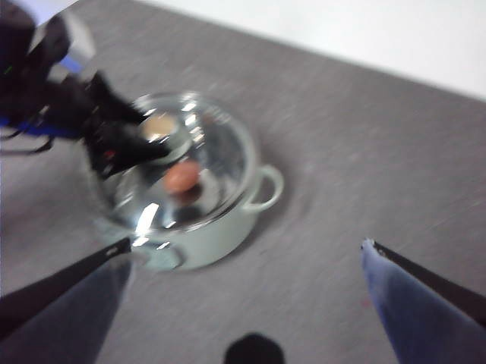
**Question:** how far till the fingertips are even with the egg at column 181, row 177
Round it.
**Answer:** 32 centimeters

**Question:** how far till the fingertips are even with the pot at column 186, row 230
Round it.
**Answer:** 24 centimeters

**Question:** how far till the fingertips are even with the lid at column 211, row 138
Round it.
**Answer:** 42 centimeters

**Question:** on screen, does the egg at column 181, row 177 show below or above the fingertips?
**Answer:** above

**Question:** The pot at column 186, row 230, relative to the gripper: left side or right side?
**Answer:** left

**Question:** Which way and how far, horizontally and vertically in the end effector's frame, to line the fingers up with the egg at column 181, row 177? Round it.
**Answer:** 9 centimeters left, 9 centimeters down

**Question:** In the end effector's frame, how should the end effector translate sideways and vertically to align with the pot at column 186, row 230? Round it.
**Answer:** 7 centimeters left, 13 centimeters down

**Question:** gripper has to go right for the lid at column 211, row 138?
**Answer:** nope

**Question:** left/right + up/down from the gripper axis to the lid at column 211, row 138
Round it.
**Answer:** 6 centimeters left, 6 centimeters down

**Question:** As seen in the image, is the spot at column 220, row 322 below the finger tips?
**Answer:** yep

